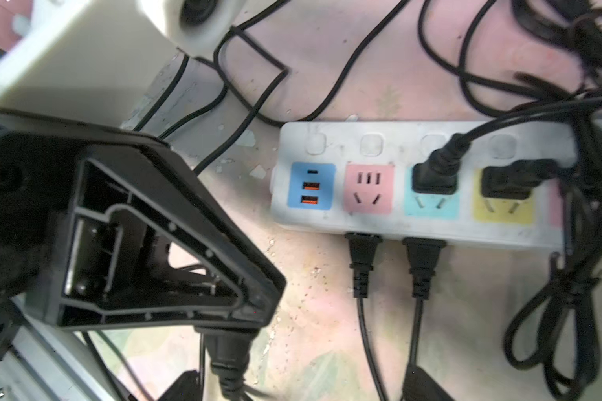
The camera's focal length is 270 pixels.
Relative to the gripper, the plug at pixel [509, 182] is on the right.
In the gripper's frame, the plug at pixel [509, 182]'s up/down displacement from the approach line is 4.0 cm up.
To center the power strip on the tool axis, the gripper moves 3.5 cm right and 3.4 cm up.
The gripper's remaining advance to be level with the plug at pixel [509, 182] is 9.0 cm.
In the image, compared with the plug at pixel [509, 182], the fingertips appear lower.
